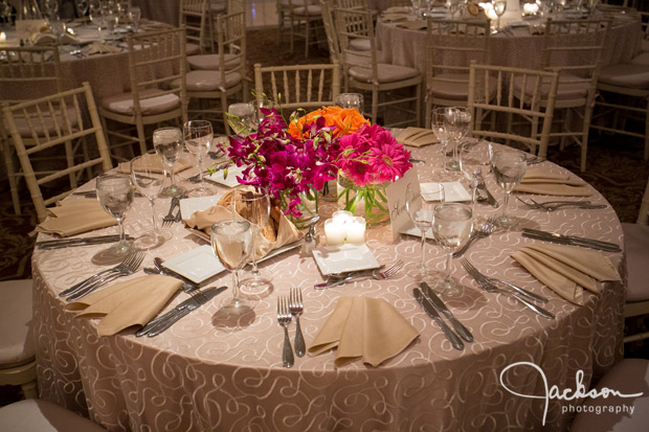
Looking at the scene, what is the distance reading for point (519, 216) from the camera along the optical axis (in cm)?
171

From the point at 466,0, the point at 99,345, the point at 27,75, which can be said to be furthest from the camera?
the point at 466,0

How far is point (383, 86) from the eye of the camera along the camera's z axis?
4.29 metres

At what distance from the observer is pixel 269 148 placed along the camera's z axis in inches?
57.1

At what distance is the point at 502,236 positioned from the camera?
1598mm

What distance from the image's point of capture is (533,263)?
144 centimetres

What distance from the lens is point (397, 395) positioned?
1.17m

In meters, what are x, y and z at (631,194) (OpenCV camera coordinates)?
(1.91, -0.14, 3.73)

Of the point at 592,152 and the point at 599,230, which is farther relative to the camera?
the point at 592,152

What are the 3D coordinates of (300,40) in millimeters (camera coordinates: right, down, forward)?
(-313, -2338, 7992)

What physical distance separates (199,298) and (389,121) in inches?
147

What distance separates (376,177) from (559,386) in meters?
0.65

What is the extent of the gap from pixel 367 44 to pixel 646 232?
3510 millimetres

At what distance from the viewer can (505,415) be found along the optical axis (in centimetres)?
130

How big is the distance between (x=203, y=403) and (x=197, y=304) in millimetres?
220

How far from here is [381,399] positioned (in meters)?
1.18

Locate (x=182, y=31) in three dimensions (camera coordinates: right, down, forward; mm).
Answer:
(-889, -1155, 3768)

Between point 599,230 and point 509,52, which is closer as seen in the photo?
point 599,230

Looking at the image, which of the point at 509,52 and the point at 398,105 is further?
the point at 398,105

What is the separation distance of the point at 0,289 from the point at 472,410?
61.2 inches

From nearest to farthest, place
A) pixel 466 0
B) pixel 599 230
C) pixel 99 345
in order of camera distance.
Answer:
pixel 99 345, pixel 599 230, pixel 466 0

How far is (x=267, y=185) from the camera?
4.84 ft

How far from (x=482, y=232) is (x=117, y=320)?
95 centimetres
